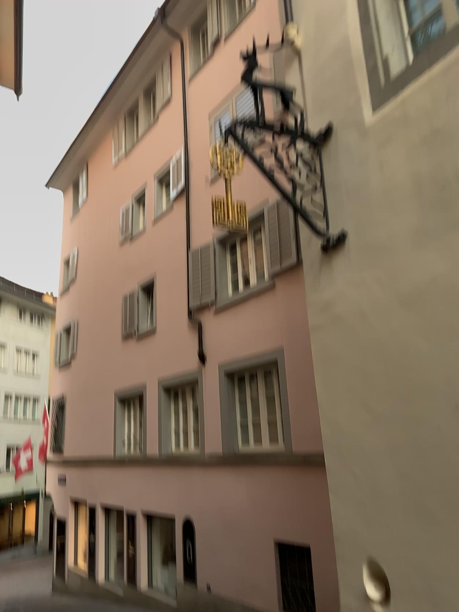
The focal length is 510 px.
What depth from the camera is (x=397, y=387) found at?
3.17 metres

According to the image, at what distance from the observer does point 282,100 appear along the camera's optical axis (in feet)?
12.9

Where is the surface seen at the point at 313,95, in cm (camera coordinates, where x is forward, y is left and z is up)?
(414, -67, 169)

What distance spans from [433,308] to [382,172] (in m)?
1.01

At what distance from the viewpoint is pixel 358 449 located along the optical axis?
3451 millimetres

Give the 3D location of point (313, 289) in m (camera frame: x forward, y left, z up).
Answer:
(4.03, -0.65, 0.12)

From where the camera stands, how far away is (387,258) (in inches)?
130

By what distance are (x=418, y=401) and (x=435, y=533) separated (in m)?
0.72

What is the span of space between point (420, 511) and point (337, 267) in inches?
67.7

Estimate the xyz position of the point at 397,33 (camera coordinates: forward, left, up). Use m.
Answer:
(3.63, -1.18, 1.92)

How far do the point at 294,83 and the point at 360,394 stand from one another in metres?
2.61

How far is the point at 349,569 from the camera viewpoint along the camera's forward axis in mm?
3457

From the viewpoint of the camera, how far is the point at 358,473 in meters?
3.44

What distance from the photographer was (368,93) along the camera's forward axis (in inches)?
141

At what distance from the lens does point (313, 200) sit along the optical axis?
4059mm

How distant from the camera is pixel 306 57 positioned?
4.27m
